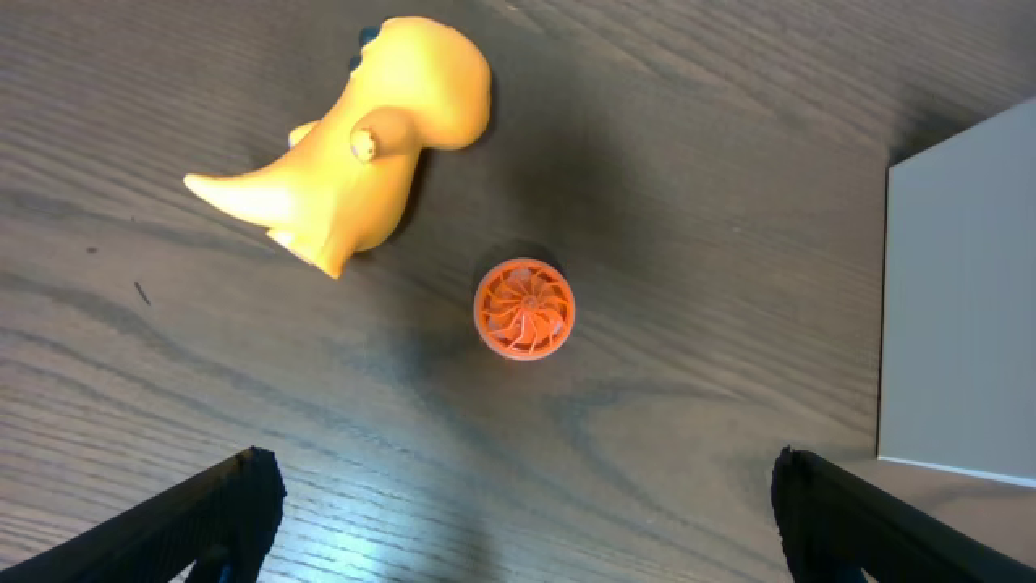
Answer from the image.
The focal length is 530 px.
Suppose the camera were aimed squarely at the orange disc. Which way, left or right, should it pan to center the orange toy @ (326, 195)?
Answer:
Left
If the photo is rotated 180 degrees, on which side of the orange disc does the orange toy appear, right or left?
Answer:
Right
